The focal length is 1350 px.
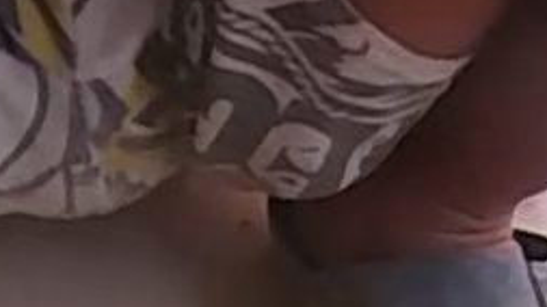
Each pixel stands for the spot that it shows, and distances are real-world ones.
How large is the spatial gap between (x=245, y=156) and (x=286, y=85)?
1.90 inches

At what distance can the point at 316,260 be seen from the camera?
0.509 metres

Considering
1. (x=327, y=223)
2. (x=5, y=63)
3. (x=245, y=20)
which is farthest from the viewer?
(x=327, y=223)

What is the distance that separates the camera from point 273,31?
15.44 inches

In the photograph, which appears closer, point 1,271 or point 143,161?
point 143,161

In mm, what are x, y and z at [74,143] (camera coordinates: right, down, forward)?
(-64, -3, 448)

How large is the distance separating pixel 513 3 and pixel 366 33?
0.043m

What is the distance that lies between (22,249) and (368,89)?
0.757ft

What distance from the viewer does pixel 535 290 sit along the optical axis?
45.0cm

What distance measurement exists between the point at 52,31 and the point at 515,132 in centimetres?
14.7

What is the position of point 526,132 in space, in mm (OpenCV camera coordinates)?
(78, -7, 413)

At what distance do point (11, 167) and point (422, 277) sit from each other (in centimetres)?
14.2

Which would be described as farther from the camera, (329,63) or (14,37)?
(14,37)

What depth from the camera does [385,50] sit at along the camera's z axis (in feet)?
1.253

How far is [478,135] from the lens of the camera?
1.388 feet

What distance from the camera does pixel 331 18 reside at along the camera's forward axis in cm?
37.6

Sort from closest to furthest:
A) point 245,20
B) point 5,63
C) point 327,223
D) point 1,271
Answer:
point 245,20 < point 5,63 < point 327,223 < point 1,271

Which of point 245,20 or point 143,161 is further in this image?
point 143,161

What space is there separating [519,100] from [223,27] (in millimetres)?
91

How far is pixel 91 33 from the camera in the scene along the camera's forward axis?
0.426 meters

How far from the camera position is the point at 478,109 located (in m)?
0.415

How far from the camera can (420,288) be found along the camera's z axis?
44.7 cm

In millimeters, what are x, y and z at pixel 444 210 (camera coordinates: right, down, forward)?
(57, 19, 453)
